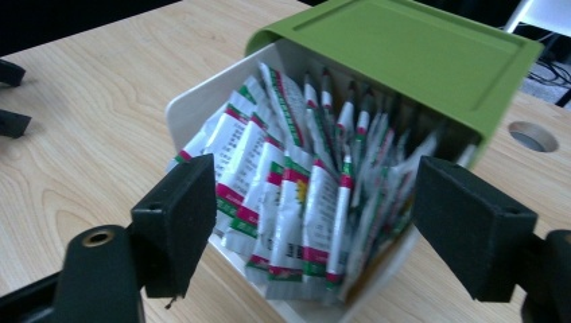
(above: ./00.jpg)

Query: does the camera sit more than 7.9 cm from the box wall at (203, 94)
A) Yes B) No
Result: A) Yes
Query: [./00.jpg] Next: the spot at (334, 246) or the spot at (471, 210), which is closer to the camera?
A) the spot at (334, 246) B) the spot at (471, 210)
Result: B) the spot at (471, 210)
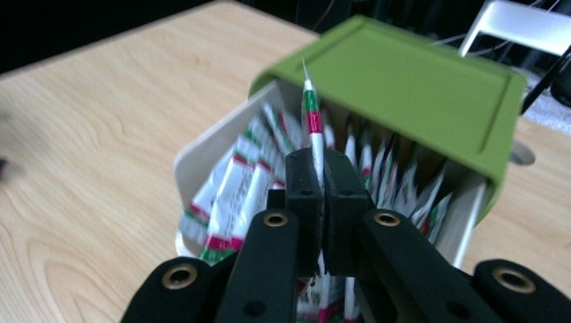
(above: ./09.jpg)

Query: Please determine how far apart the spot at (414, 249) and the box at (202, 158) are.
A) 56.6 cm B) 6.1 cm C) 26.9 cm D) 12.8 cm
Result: D) 12.8 cm
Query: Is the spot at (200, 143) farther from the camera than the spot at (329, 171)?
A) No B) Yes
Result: B) Yes
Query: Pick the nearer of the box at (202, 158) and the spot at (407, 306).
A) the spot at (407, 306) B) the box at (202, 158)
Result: A) the spot at (407, 306)
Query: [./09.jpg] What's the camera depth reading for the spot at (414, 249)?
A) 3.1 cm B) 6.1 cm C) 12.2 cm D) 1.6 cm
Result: B) 6.1 cm
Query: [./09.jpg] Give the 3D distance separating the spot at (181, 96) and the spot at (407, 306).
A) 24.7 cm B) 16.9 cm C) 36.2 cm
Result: C) 36.2 cm
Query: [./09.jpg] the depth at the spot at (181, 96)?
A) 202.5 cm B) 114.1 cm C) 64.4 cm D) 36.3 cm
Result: D) 36.3 cm
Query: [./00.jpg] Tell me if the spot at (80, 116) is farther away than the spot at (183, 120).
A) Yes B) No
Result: A) Yes
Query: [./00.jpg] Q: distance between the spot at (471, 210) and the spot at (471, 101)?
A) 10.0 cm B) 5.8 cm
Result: A) 10.0 cm
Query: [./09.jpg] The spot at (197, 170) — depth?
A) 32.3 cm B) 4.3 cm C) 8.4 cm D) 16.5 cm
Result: D) 16.5 cm
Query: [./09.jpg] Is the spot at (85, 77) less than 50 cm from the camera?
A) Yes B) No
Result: A) Yes
